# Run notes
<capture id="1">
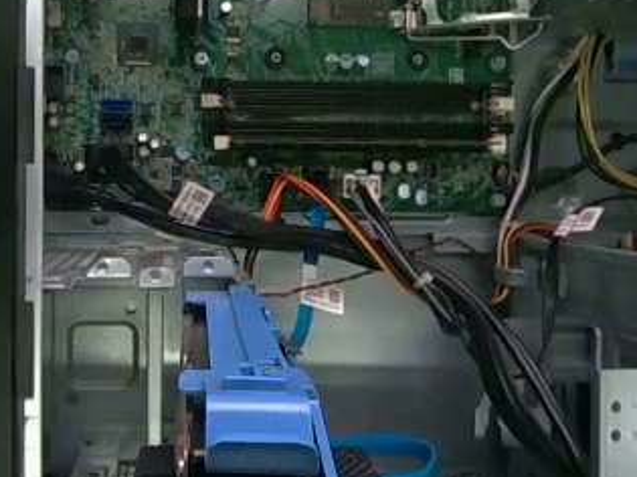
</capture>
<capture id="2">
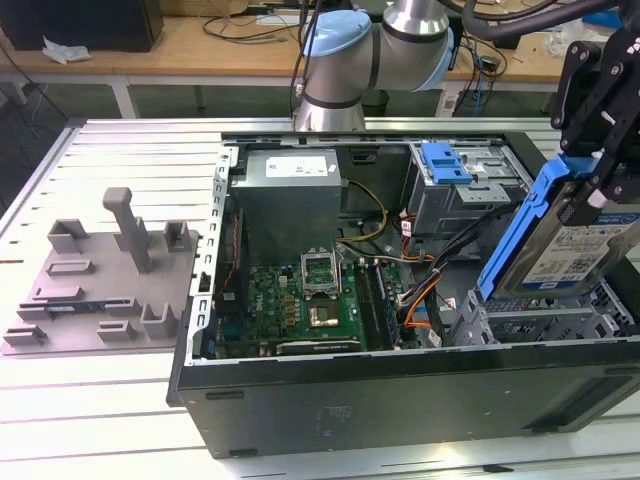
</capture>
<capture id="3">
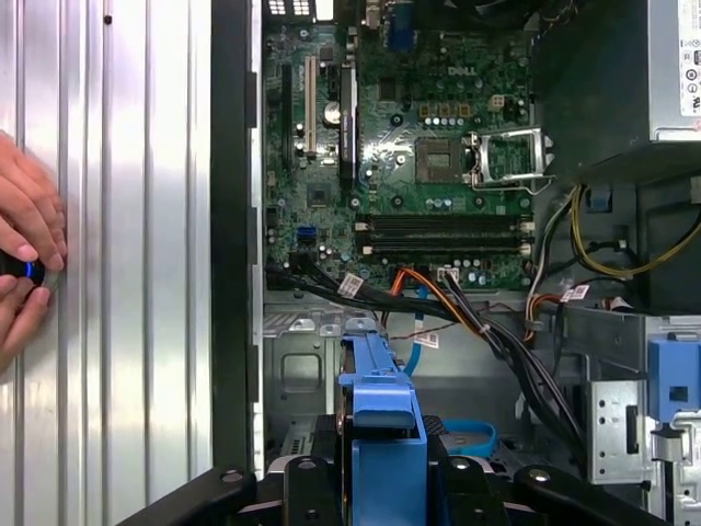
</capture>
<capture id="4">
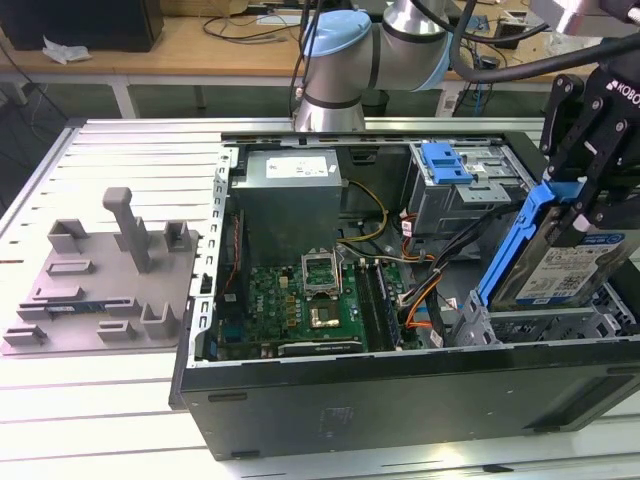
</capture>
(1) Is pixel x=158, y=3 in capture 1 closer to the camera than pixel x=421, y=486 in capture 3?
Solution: no
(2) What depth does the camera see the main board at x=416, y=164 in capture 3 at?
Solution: 39.7 centimetres
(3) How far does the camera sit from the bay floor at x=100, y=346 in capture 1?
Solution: 42.0 centimetres
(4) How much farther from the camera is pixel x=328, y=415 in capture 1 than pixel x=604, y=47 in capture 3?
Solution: 14.7 centimetres
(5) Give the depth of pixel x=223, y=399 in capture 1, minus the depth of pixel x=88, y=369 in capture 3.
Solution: -27.3 centimetres
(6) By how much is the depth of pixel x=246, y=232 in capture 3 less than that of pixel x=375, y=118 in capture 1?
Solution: 18.2 centimetres
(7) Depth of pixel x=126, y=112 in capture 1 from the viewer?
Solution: 39.7 centimetres
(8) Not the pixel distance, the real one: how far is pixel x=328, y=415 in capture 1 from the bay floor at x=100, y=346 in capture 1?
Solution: 13.0 centimetres
